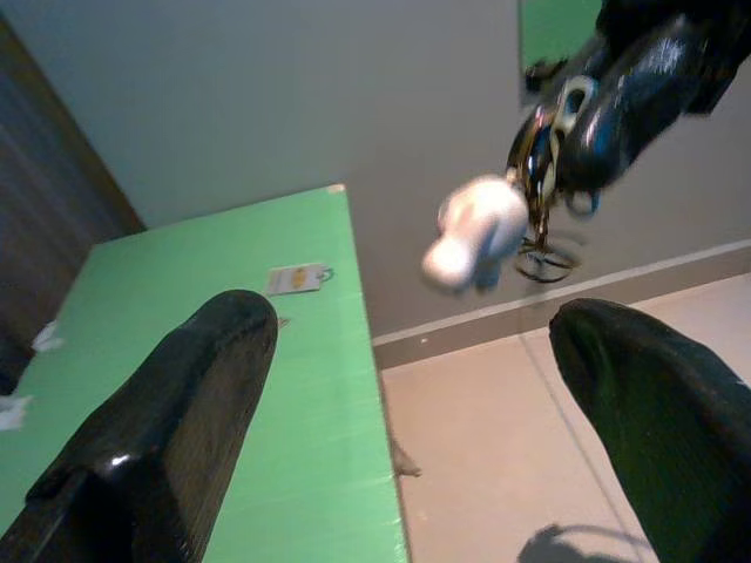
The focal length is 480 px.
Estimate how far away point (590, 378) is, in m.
0.090
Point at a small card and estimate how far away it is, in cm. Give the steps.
Location: (296, 278)
Opposite edges: (269, 282), (325, 276)
Size in pixels = √((325 − 269)² + (282 − 276)²) = 56 px
Actual size ≈ 7.7 cm
Distance = focal length × actual size ÷ size in pixels = 480 × 7.7 ÷ 56 = 66.0 cm
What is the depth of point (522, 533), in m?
0.793
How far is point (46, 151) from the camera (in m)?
0.774
